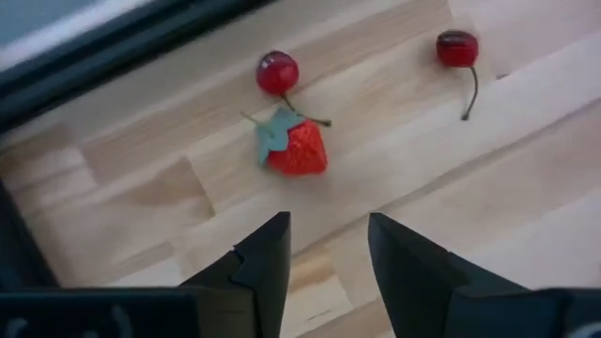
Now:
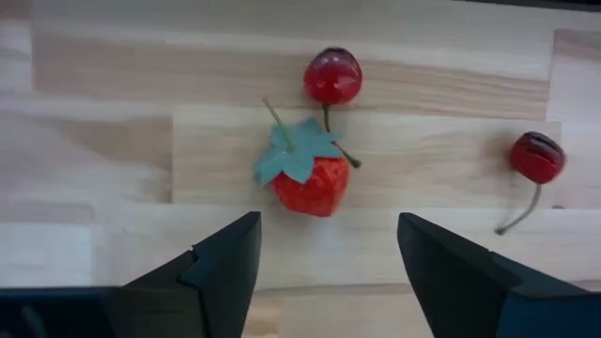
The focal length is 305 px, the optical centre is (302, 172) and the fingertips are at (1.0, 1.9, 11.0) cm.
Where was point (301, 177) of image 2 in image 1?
[282, 147]
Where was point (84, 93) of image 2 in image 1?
[127, 169]
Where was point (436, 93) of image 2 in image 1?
[359, 43]
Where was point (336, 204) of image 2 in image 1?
[323, 157]
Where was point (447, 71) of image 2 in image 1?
[359, 23]
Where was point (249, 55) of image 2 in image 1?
[216, 89]
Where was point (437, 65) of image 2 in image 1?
[348, 23]
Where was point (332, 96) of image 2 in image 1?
[283, 85]
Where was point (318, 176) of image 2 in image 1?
[295, 141]
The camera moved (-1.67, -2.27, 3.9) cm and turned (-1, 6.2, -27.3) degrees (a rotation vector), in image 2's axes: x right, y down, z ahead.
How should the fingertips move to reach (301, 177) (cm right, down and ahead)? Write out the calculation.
In image 1: (282, 147)
Lens distortion: small
Corrected for the turn = (282, 147) rotated by (1, -6.2, 27.3) degrees = (265, 127)
Shift in y = 127 - 177 = -50 px
Pixels from centre = 127 - 172 = -45 px
Depth = (focal length · move down - pixels from centre · move ahead) / shift = (305 · (-2.27) - (-45) · 3.9) / (-50) = (-692.35 - (-175.5)) / (-50) = -516.85 / (-50) = 10.3 cm
Right of the camera = (x - centre x) · depth / focal length = (301 - 302) · 10.3 / 305 = 0.0 cm
Down from the camera = (y - centre y) · depth / focal length = (177 - 172) · 10.3 / 305 = 0.2 cm
From the fingertips = (right, down, depth) - fingertips = (0.0, 0.2, 10.3) - (1.0, 1.9, 11.0) = (-1.0, -1.7, -0.7) cm
Is that point where the fingertips would close? no
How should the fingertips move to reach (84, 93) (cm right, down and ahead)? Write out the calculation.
In image 1: (127, 169)
Lens distortion: small
Corrected for the turn = (127, 169) rotated by (1, -6.2, 27.3) degrees = (105, 70)
Shift in y = 70 - 93 = -23 px
Pixels from centre = 70 - 172 = -102 px
Depth = (focal length · move down - pixels from centre · move ahead) / shift = (305 · (-2.27) - (-102) · 3.9) / (-23) = (-692.35 - (-397.8)) / (-23) = -294.55 / (-23) = 12.8 cm
Right of the camera ≈ -9.3 cm
Down from the camera ≈ -3.4 cm
From the fingertips = (right, down, depth) - fingertips = (-9.3, -3.4, 12.8) - (1.0, 1.9, 11.0) = (-10.3, -5.3, 1.8) cm
Is that point where the fingertips would close? no
